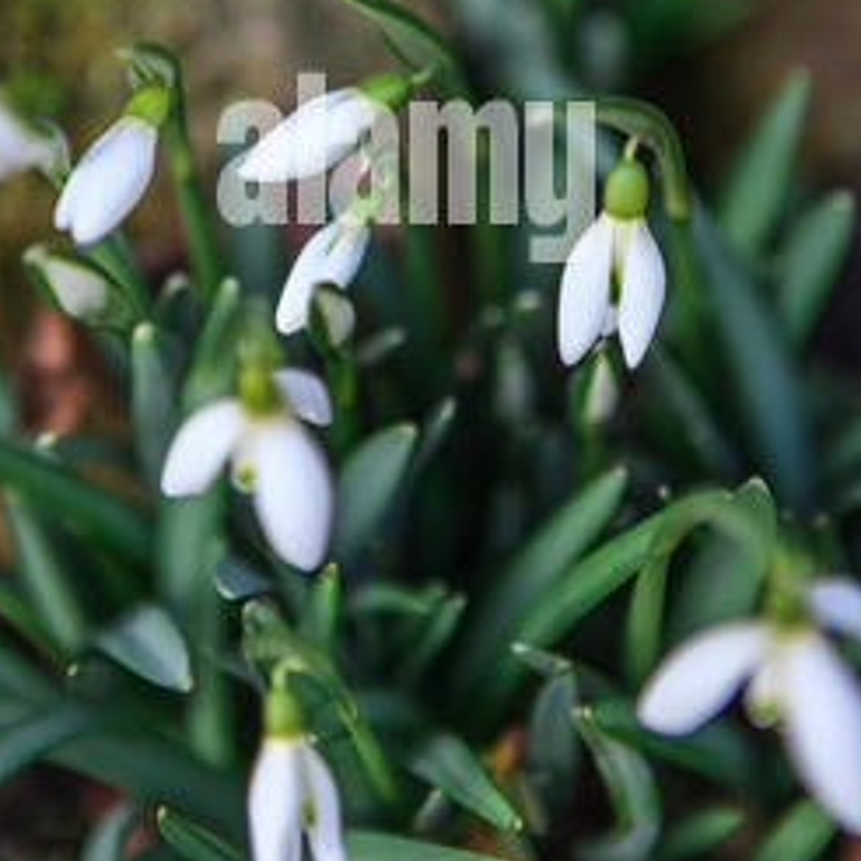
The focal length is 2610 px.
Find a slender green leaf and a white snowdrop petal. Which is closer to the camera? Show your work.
Slender green leaf: at (757, 372), depth ≈ 40.9 cm
White snowdrop petal: at (834, 733), depth ≈ 28.1 cm
Depths: 28.1 < 40.9
Closer: white snowdrop petal
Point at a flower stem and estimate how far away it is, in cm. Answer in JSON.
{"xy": [190, 201], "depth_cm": 37.3}
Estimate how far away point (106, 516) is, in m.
0.38
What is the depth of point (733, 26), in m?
0.50
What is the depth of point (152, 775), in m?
0.37
